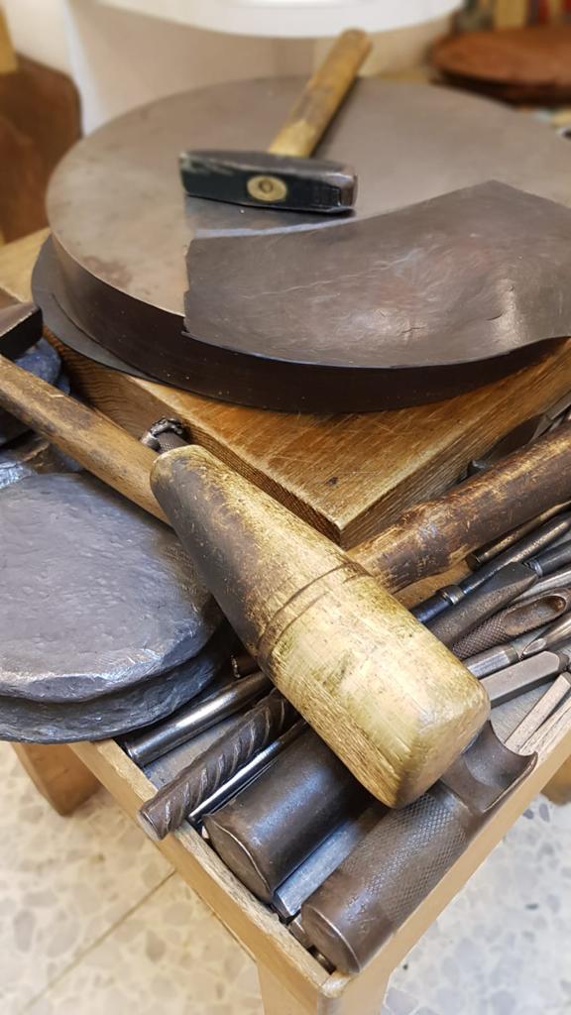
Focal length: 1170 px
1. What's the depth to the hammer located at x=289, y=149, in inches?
I'd say 30.2in.
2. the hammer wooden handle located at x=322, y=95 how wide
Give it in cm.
The hammer wooden handle located at x=322, y=95: about 2.8cm.
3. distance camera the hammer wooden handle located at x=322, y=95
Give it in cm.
82.5cm from the camera.
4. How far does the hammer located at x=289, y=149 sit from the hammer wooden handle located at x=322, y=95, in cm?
Straight line: 8.4cm.
